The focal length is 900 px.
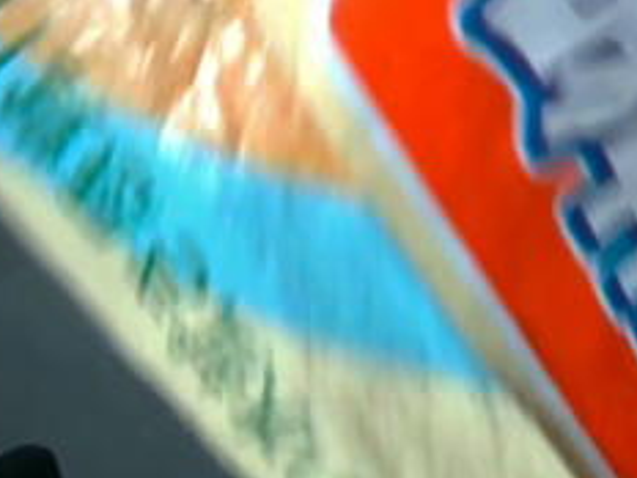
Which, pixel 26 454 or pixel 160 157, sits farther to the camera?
pixel 26 454

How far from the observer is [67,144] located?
6.8 centimetres

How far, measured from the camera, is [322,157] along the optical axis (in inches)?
2.54

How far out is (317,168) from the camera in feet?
0.212

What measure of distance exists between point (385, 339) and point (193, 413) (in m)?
0.017

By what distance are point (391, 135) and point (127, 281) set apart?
23mm

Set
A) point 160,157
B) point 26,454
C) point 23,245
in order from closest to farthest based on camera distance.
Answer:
point 160,157, point 26,454, point 23,245

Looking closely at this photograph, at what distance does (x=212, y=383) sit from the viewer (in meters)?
0.071

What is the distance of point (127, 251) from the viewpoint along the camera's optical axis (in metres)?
0.069

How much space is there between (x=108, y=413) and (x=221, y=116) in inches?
2.98

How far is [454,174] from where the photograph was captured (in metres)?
0.064

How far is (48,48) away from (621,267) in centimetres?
4.4

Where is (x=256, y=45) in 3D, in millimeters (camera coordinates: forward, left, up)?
(64, 4, 14)

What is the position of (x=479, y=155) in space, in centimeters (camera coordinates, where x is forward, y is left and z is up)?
(6.3, -1.2, 0.6)

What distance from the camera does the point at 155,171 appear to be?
66mm

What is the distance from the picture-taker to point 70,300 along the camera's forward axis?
0.416 ft

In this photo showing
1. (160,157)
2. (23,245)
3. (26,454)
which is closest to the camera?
(160,157)

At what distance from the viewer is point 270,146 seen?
65 mm

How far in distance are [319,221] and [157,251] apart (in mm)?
12

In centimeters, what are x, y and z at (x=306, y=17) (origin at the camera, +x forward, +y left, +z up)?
(6.3, 0.1, 1.5)
